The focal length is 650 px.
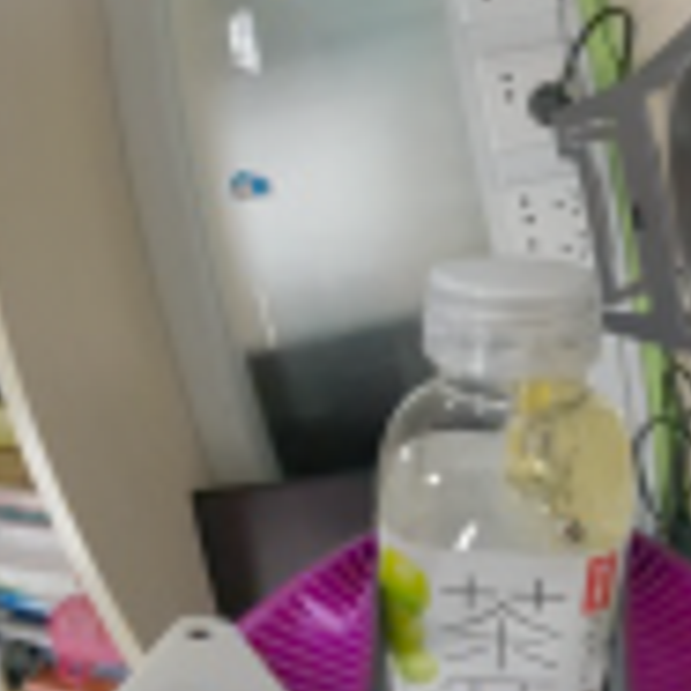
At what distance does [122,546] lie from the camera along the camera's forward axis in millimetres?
472

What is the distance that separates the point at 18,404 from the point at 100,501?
101mm

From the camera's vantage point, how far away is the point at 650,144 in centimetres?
36.1

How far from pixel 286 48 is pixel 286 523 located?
437 mm

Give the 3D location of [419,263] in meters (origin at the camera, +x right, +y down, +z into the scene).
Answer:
(0.068, -0.075, 0.596)

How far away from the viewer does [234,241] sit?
0.616m

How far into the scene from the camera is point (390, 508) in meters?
0.117

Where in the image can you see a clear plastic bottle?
[508, 560]

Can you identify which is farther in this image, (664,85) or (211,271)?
(211,271)

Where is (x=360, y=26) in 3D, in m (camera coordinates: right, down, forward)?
(0.003, -0.290, 0.548)

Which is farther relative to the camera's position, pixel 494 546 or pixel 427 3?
pixel 427 3

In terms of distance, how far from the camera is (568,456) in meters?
0.103

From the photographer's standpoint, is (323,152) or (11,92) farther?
(323,152)

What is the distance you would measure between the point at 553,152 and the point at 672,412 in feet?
0.861

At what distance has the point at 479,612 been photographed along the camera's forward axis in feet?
0.357

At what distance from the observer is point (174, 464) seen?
0.587m

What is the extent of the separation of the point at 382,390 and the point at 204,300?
0.631ft

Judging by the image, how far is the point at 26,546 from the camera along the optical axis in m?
0.513
